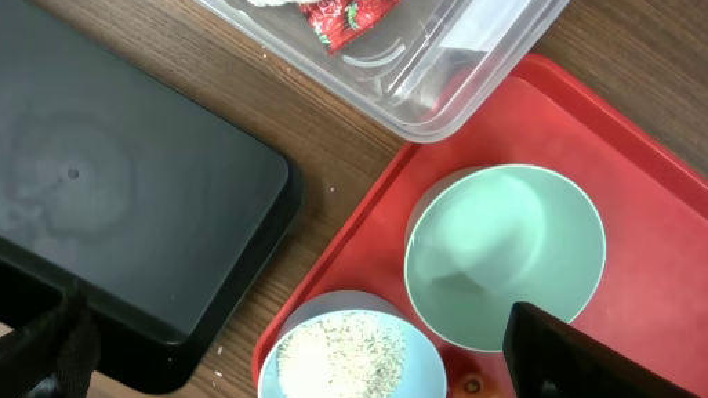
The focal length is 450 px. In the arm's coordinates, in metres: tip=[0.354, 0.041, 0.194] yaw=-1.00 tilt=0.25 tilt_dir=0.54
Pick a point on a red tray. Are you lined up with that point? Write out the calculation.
Red tray: at (663, 313)
Going straight down, the gripper lands at: (296, 155)
Gap right in the picture: about 0.270 m
Gap up in the picture: about -0.116 m
Picture right, in the arm's axes = (cos(yaw), sin(yaw)) = (cos(-1.00), sin(-1.00)) = (0.540, -0.841)
Picture up, in the arm's axes = (-sin(yaw), cos(yaw)) = (0.841, 0.540)
Move = gap right * picture right + gap up * picture up = 0.270 * (0.540, -0.841) + (-0.116) * (0.841, 0.540) = (0.048, -0.290) m
Target = tip + move = (0.354, 0.041) + (0.048, -0.290) = (0.402, -0.249) m
Length of the move = sqrt(0.048^2 + (-0.290)^2) = 0.294 m
Lined up (within 0.02 m)? 0.294 >= 0.02, so no
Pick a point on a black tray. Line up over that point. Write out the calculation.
Black tray: at (53, 174)
Going straight down, the gripper lands at: (296, 155)
Gap right in the picture: about -0.163 m
Gap up in the picture: about -0.014 m
Picture right, in the arm's axes = (cos(yaw), sin(yaw)) = (cos(-1.00), sin(-1.00)) = (0.540, -0.841)
Picture up, in the arm's axes = (-sin(yaw), cos(yaw)) = (0.841, 0.540)
Move = gap right * picture right + gap up * picture up = -0.163 * (0.540, -0.841) + (-0.014) * (0.841, 0.540) = (-0.100, 0.130) m
Target = tip + move = (0.354, 0.041) + (-0.100, 0.130) = (0.254, 0.171) m
Length of the move = sqrt((-0.100)^2 + 0.130^2) = 0.164 m
Lined up to begin with (within 0.02 m)? 0.164 >= 0.02, so no
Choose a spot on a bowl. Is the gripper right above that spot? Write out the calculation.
Bowl: at (507, 237)
Going straight down, the gripper lands at: (296, 155)
Gap right in the picture: about 0.146 m
Gap up in the picture: about -0.056 m
Picture right, in the arm's axes = (cos(yaw), sin(yaw)) = (cos(-1.00), sin(-1.00)) = (0.540, -0.841)
Picture up, in the arm's axes = (-sin(yaw), cos(yaw)) = (0.841, 0.540)
Move = gap right * picture right + gap up * picture up = 0.146 * (0.540, -0.841) + (-0.056) * (0.841, 0.540) = (0.032, -0.153) m
Target = tip + move = (0.354, 0.041) + (0.032, -0.153) = (0.386, -0.112) m
Length of the move = sqrt(0.032^2 + (-0.153)^2) = 0.156 m
Lined up (within 0.02 m)? 0.156 >= 0.02, so no
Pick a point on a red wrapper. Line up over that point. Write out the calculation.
Red wrapper: at (362, 0)
Going straight down, the gripper lands at: (296, 155)
Gap right in the picture: about 0.036 m
Gap up in the picture: about 0.093 m
Picture right, in the arm's axes = (cos(yaw), sin(yaw)) = (cos(-1.00), sin(-1.00)) = (0.540, -0.841)
Picture up, in the arm's axes = (-sin(yaw), cos(yaw)) = (0.841, 0.540)
Move = gap right * picture right + gap up * picture up = 0.036 * (0.540, -0.841) + 0.093 * (0.841, 0.540) = (0.098, 0.020) m
Target = tip + move = (0.354, 0.041) + (0.098, 0.020) = (0.452, 0.061) m
Length of the move = sqrt(0.098^2 + 0.020^2) = 0.100 m
Lined up to begin with (within 0.02 m)? 0.100 >= 0.02, so no
